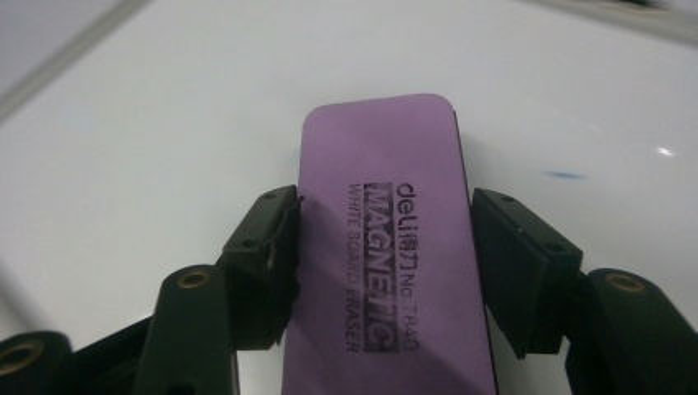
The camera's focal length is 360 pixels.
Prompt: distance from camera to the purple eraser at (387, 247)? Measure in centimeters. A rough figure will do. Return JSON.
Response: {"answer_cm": 9}

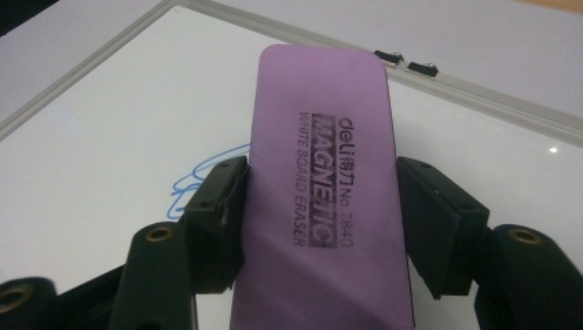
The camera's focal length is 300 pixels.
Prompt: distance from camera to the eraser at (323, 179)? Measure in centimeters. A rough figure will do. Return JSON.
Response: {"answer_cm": 9}

